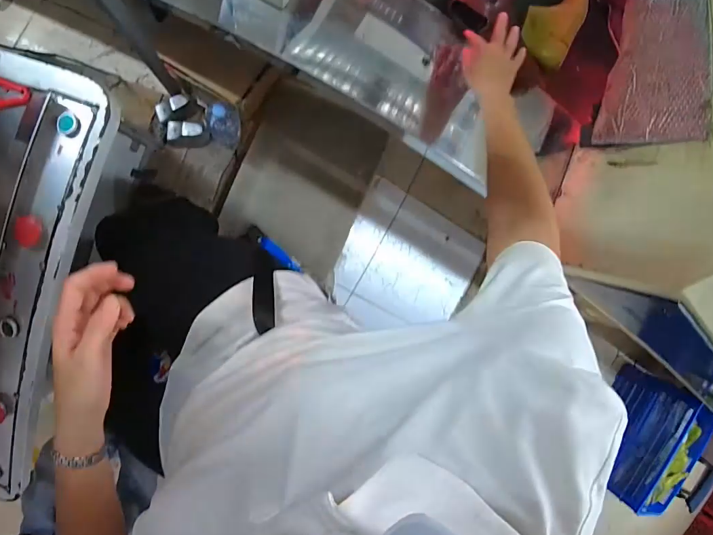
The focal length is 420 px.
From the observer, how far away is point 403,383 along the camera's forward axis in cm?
26.4

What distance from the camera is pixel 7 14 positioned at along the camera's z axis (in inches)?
37.14

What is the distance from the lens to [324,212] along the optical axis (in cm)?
140.4

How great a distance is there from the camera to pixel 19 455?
439 mm

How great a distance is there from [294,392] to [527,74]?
69.5 cm

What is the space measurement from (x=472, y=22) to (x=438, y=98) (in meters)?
0.159

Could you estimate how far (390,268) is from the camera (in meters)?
1.524

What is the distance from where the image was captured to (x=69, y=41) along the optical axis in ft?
3.479

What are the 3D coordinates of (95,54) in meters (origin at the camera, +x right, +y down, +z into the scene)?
(-0.872, -0.717, 1.082)

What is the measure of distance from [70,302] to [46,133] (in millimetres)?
285

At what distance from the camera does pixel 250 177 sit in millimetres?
1231

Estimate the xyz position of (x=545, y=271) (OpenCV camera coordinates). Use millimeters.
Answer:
(161, 7, 328)

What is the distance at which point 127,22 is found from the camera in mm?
597

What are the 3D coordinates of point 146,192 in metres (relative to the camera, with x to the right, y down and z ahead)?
(-0.559, -0.195, 1.007)

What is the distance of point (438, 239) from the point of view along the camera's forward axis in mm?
1545
